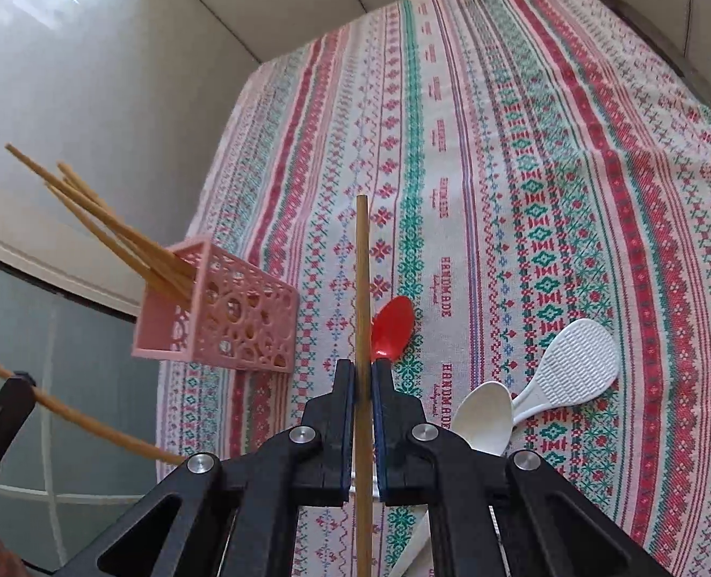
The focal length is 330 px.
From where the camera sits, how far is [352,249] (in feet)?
0.84

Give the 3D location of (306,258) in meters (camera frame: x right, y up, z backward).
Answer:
(-0.041, 0.025, -0.275)

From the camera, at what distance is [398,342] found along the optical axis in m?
0.21

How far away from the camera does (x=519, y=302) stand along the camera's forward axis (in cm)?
18.8

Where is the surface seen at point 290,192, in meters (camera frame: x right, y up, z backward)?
(-0.066, 0.098, -0.322)

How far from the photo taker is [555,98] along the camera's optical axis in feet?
0.71

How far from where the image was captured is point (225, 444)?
10.06 inches

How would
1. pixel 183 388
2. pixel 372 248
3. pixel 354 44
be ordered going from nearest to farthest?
pixel 372 248
pixel 183 388
pixel 354 44

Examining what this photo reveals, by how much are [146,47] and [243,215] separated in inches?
25.02

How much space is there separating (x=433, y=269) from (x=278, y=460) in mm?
175

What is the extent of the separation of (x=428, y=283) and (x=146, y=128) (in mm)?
683

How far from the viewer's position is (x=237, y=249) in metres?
0.32

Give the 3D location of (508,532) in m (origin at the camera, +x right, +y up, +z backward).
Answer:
(0.034, -0.055, -0.053)

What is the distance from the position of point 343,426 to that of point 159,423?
1.073 feet

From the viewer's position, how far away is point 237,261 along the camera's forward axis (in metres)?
0.20

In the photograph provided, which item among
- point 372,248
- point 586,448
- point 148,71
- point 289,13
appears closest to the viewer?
point 586,448

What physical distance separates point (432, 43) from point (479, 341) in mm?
350

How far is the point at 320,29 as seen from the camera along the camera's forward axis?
0.79 meters

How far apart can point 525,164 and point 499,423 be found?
0.597ft

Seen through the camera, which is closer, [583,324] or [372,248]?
[583,324]

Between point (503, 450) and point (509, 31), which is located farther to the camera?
point (509, 31)

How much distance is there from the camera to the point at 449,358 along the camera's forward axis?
19.9 cm

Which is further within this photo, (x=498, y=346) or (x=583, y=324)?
(x=498, y=346)
